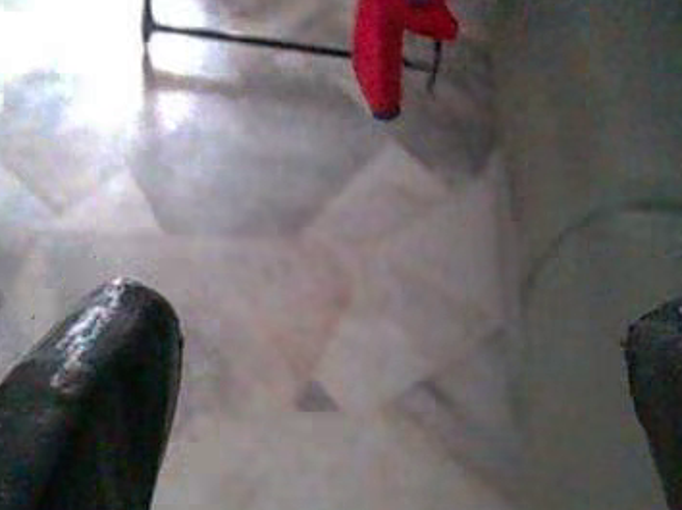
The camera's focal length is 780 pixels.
(1) What's the range from the camera to pixel x=548, y=95, in inches? Return JSON.
Solution: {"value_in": 32.5}
(2) Would pixel x=380, y=382 be farther from the viewpoint than pixel x=212, y=143? Return JSON.
Solution: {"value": false}
(3) Depth of pixel x=168, y=110 minus depth of pixel x=101, y=424, in inches? Return JSON.
Solution: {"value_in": 50.9}
(4) How far back from the lens is pixel x=336, y=308, in inches? Return JSON.
Solution: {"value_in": 42.3}
(5) So how far away from us is pixel x=561, y=8 in this picture, in inches? Return JSON.
Solution: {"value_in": 35.2}
